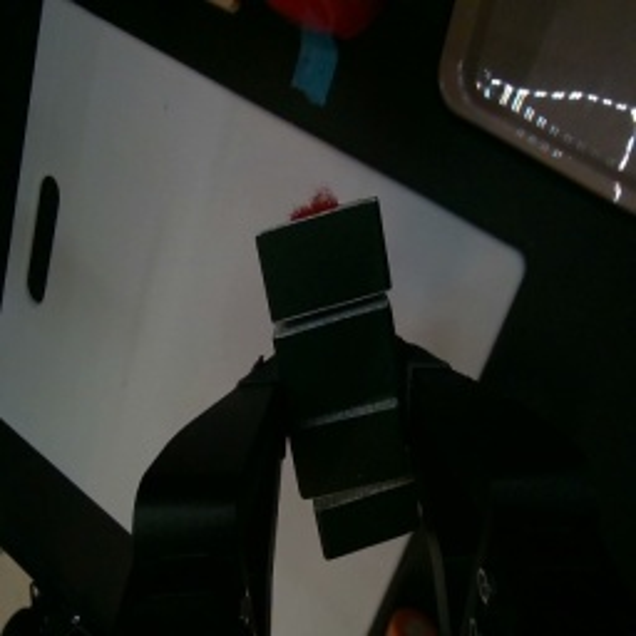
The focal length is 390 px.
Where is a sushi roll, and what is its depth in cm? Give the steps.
Pixel: (324, 269)
Endpoints: (282, 383), (397, 364)
Apparent span = sqrt((397 - 282)^2 + (383 - 364)^2) = 117 px
Real span ≈ 3.3 cm
Depth = focal length * real span / apparent span = 390 * 3.3 / 117 = 11.0 cm
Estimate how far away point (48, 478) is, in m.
0.37
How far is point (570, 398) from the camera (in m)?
0.21
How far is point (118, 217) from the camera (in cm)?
30.3
